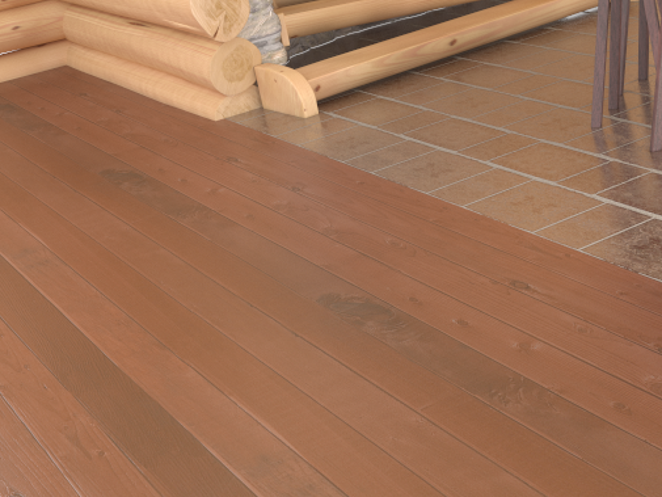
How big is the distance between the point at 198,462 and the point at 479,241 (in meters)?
1.74

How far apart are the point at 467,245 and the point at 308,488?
1752 mm

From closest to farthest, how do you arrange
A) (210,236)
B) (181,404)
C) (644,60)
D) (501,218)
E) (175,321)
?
(181,404), (175,321), (501,218), (210,236), (644,60)

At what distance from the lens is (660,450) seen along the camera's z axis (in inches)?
125

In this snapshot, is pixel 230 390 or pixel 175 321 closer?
pixel 230 390

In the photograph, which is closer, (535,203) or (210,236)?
(535,203)

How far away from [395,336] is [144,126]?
12.9 ft

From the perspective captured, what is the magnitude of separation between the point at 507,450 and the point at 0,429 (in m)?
1.81

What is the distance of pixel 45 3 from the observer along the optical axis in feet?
32.7

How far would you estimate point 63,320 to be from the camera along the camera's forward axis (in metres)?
4.90

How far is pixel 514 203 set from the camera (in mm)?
5174

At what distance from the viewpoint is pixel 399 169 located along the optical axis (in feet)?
19.4

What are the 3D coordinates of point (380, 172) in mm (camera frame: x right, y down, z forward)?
(255, -383, 5935)

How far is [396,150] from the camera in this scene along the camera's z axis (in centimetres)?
624

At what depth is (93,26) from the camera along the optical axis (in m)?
9.31

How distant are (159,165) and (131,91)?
82.7 inches

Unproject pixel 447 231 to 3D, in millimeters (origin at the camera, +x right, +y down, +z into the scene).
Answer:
(504, -74, 5017)

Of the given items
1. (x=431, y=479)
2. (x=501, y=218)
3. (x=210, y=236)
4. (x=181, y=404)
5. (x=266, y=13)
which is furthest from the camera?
(x=266, y=13)

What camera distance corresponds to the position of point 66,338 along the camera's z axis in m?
4.71

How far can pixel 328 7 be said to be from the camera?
7800 millimetres

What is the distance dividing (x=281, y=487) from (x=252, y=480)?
0.11 m

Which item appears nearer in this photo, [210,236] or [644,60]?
[210,236]

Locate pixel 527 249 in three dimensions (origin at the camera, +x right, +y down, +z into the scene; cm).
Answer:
(79, 0, 467)
